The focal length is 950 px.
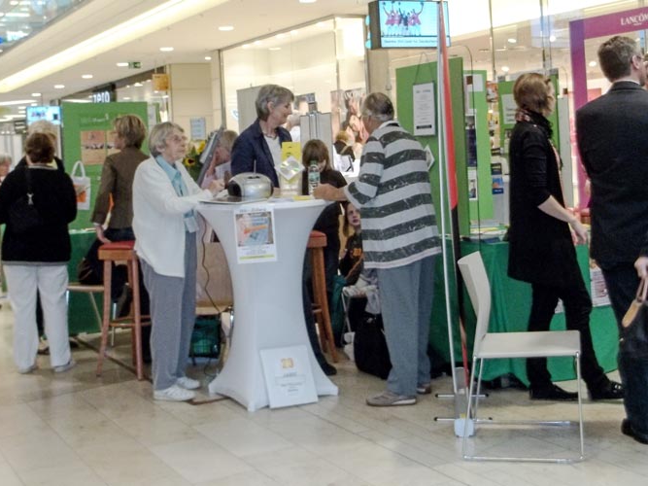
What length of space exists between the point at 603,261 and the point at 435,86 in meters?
1.42

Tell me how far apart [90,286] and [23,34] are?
12.2 m

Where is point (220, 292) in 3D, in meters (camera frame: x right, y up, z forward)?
(-0.65, -0.31, 5.90)

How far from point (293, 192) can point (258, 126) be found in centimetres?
54

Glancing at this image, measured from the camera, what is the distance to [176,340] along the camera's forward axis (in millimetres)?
4987

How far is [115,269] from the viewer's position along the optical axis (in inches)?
250

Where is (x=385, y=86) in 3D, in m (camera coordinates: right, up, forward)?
(0.72, 1.84, 11.20)

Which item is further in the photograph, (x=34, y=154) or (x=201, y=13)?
(x=201, y=13)

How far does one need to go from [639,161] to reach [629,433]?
3.70ft

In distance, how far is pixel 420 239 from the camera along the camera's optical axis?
14.8ft

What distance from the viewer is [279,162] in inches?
206

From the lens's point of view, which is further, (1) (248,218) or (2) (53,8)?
(2) (53,8)

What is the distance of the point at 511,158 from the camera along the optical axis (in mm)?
4417

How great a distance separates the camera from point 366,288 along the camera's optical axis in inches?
215

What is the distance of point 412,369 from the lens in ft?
15.1

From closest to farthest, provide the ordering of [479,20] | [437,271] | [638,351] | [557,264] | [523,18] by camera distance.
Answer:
[638,351], [557,264], [437,271], [523,18], [479,20]

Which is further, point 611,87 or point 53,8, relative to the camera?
point 53,8

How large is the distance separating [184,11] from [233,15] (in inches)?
23.8

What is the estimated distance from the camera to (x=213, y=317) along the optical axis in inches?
242

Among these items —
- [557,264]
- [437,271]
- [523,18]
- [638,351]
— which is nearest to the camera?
[638,351]

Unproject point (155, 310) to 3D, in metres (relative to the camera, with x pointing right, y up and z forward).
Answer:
(-0.88, -0.35, 4.95)

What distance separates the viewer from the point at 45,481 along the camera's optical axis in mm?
3823

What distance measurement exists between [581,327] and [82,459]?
2.33m
